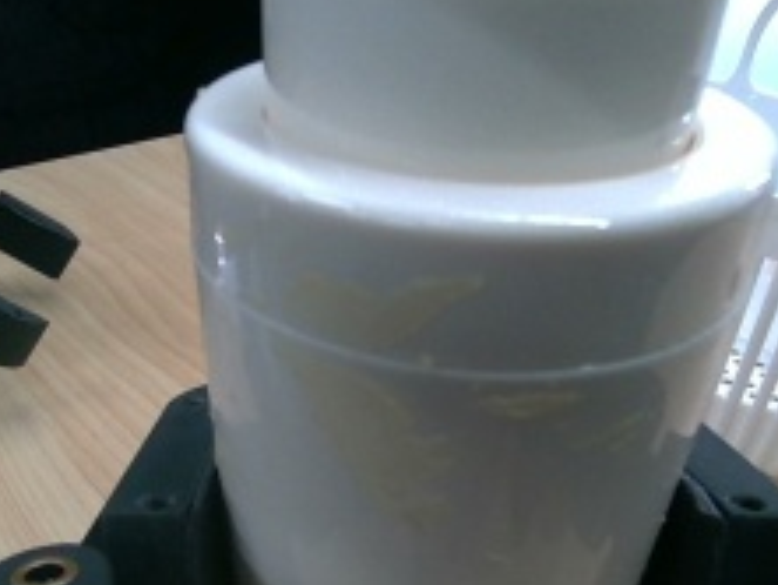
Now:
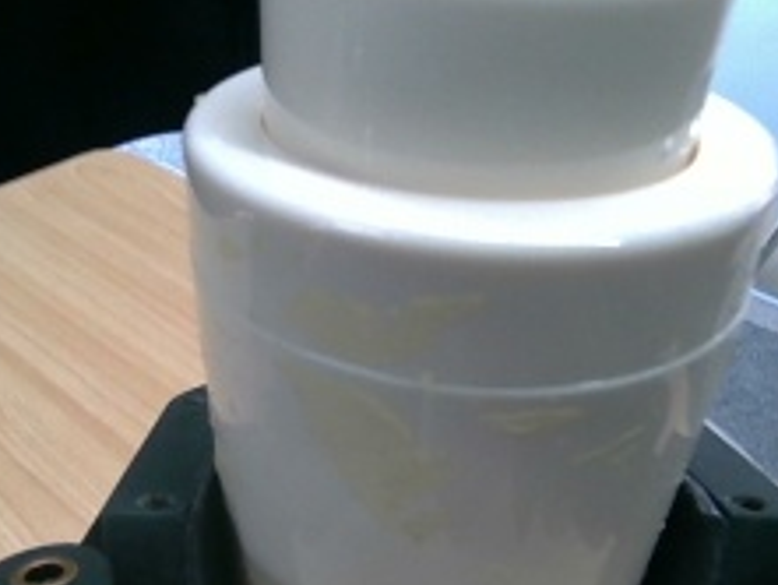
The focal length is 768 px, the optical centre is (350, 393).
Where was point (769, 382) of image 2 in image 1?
out of view
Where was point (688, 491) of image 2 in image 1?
on the gripper
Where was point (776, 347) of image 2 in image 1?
out of view
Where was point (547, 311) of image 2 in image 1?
moved
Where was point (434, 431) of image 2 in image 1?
moved
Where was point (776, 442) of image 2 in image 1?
out of view
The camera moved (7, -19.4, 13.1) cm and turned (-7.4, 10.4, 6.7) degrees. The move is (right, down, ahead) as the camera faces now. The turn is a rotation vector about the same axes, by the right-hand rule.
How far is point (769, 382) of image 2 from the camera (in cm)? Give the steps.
In image 1: out of view, so can't triangulate
Depth by eye: about 135.9 cm
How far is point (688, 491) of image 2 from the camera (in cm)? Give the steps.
In image 1: it moves with the camera, so can't triangulate
Depth by eye: about 7.7 cm
